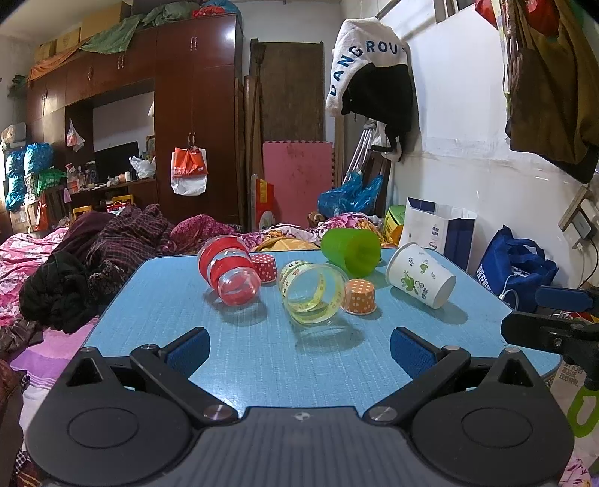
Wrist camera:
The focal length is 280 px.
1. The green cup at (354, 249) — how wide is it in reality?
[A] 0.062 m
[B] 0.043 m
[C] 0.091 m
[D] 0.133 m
[C]
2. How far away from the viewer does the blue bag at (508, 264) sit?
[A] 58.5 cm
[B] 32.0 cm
[A]
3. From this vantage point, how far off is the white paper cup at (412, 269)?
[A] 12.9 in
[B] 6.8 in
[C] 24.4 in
[A]
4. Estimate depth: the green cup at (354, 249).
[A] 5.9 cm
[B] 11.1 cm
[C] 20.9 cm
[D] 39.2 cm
[D]
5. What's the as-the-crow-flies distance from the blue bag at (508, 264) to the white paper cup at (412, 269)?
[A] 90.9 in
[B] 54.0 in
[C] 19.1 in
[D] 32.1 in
[C]
